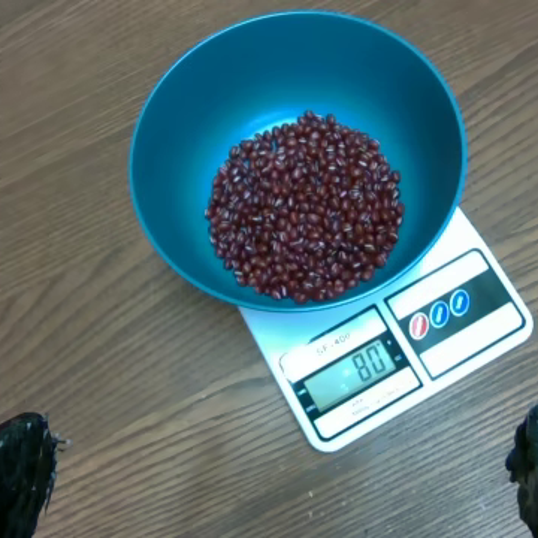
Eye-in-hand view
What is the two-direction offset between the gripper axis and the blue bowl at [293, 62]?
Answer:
0.2cm to the right, then 5.7cm up
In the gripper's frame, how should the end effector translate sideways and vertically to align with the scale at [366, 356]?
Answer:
4.6cm to the right, then 10.1cm down
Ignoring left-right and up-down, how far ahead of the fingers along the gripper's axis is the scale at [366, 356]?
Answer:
16.6cm
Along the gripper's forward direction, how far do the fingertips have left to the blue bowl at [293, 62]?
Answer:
24.1cm
